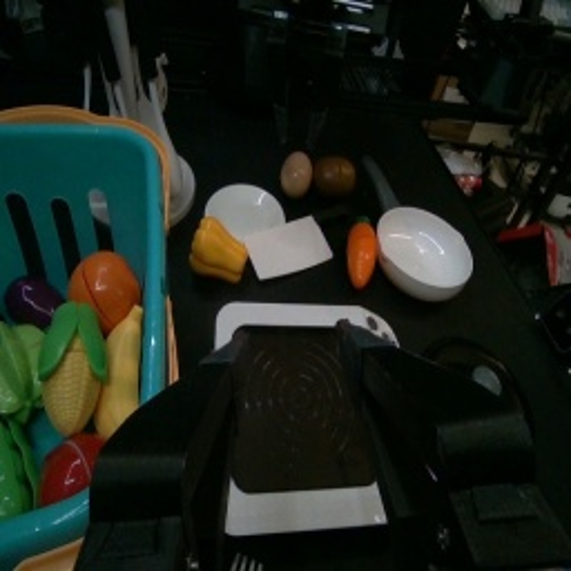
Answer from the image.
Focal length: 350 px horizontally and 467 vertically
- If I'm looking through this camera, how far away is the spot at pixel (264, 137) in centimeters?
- 57.2 centimeters.
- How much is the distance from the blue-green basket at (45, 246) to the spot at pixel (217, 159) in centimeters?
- 26.5 centimeters.
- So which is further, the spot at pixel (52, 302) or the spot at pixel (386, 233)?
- The spot at pixel (386, 233).
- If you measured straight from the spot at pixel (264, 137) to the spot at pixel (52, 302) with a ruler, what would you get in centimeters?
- 37.2 centimeters.
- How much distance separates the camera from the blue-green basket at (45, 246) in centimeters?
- 30.9 centimeters.
